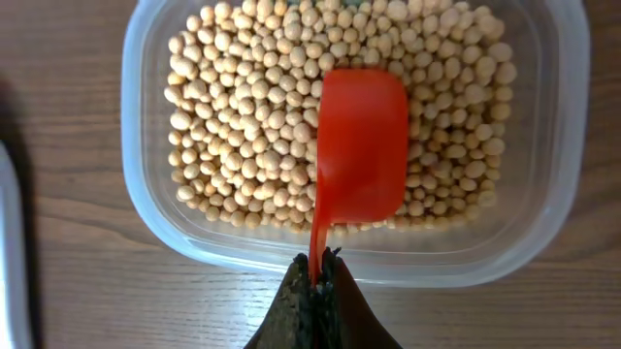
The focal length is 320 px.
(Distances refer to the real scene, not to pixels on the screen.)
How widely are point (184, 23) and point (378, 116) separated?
0.09 meters

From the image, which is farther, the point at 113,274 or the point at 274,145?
the point at 113,274

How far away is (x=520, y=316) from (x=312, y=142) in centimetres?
15.3

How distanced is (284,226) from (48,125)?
0.19 metres

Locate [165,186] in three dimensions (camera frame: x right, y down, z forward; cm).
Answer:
(-5.9, 0.6, 13.1)

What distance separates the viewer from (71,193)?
21.4cm

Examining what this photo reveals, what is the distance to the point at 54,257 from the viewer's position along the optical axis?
0.22 m

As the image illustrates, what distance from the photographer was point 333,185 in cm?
10.6

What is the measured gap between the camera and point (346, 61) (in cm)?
12.5

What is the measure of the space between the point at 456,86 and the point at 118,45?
0.660ft

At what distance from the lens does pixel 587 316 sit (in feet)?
0.55

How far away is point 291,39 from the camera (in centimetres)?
12.6

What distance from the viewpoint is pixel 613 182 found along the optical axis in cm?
15.9

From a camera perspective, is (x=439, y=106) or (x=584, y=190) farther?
(x=584, y=190)

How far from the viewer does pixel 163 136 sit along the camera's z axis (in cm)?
13.1

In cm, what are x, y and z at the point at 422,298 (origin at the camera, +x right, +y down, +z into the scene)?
(6.6, 7.2, 18.0)

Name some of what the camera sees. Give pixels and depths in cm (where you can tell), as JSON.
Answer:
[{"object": "clear container", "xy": [562, 145]}, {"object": "red scoop", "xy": [359, 145], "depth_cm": 10.6}, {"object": "beans", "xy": [243, 115], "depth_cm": 13.1}]

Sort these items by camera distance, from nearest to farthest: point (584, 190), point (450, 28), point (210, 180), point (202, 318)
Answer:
1. point (450, 28)
2. point (210, 180)
3. point (584, 190)
4. point (202, 318)
